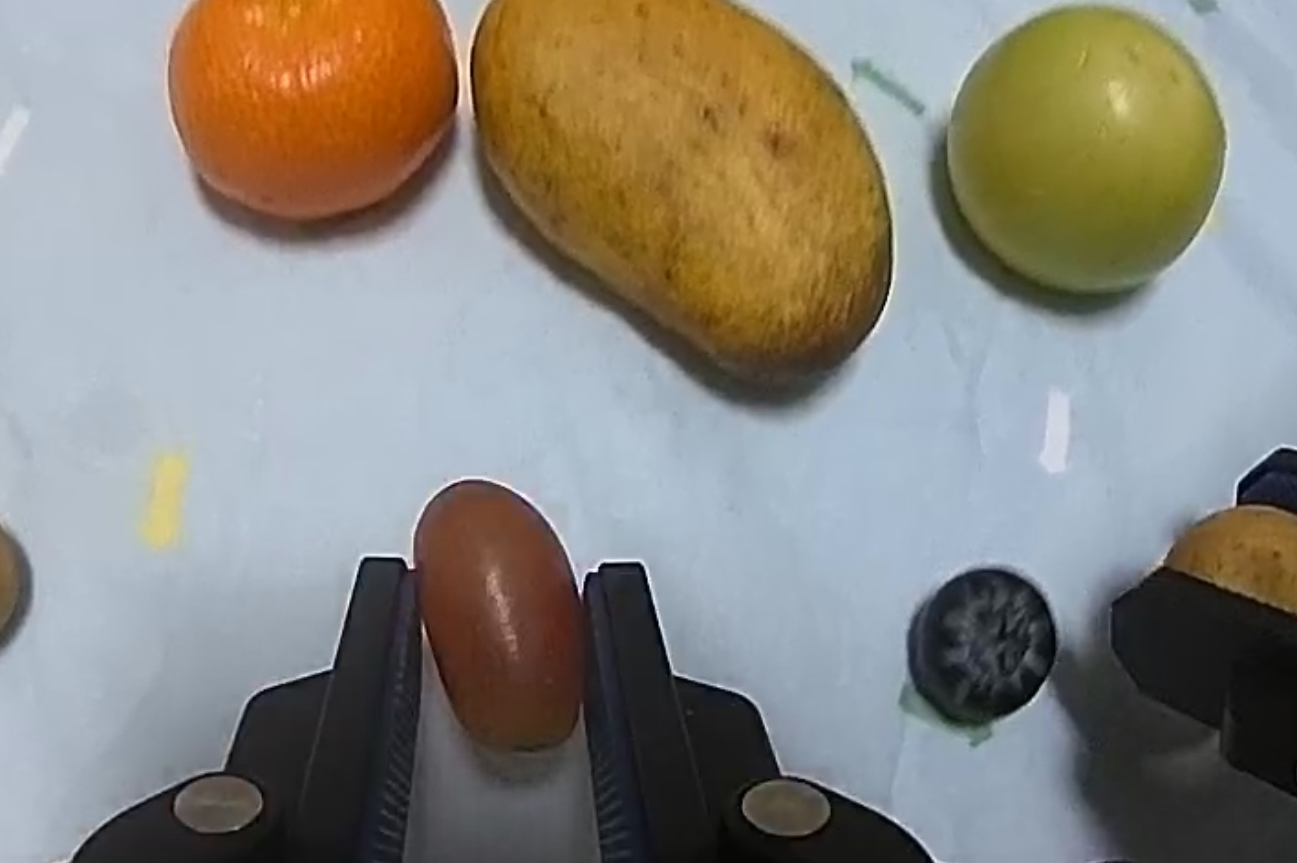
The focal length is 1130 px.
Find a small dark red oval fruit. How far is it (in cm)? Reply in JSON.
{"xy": [498, 609], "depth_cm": 11.3}
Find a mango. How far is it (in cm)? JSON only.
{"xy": [674, 187], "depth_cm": 15.2}
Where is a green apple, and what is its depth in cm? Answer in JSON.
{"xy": [1087, 150], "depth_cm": 15.1}
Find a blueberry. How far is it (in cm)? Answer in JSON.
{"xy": [977, 648], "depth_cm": 13.9}
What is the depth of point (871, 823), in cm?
7.5
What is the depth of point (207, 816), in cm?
7.7
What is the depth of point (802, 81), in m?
0.157
